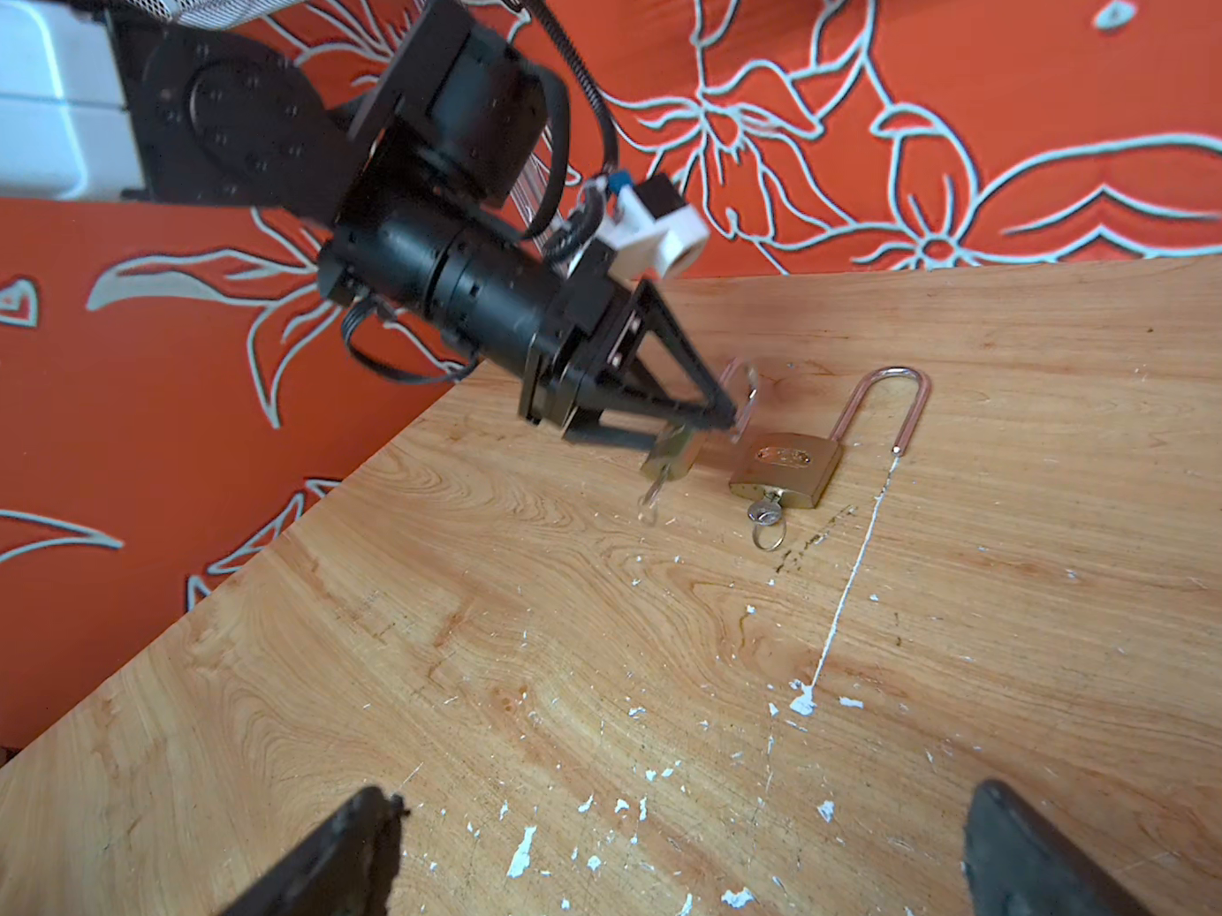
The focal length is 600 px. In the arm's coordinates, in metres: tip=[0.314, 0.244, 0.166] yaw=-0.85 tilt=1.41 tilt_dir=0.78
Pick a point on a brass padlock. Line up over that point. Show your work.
Brass padlock: at (786, 471)
Where the gripper would land: below the picture
Gap right in the picture ~ 0.021 m
Gap up in the picture ~ 0.242 m
Picture right, in the arm's axes = (cos(yaw), sin(yaw)) = (cos(-0.85), sin(-0.85)) = (0.660, -0.751)
Picture up, in the arm's axes = (-sin(yaw), cos(yaw)) = (0.751, 0.660)
Move = gap right * picture right + gap up * picture up = 0.021 * (0.660, -0.751) + 0.242 * (0.751, 0.660) = (0.196, 0.144) m
Target = tip + move = (0.314, 0.244) + (0.196, 0.144) = (0.510, 0.388) m
Distance to move = sqrt(0.196**2 + 0.144**2) = 0.243 m
Lined up to begin with (within 0.02 m)? 0.243 >= 0.02, so no
